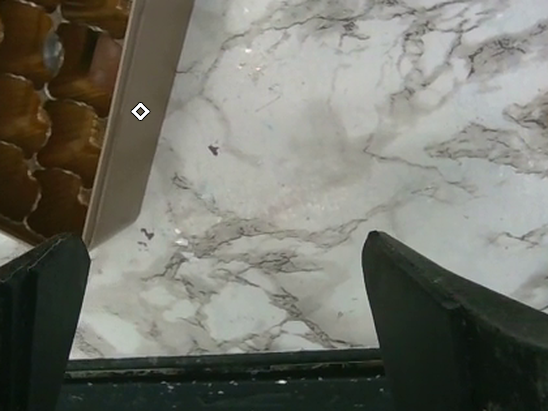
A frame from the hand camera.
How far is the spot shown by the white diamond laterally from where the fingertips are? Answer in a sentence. That's 5.1 centimeters left.
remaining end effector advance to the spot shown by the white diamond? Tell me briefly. 13.2 centimeters along the approach axis.
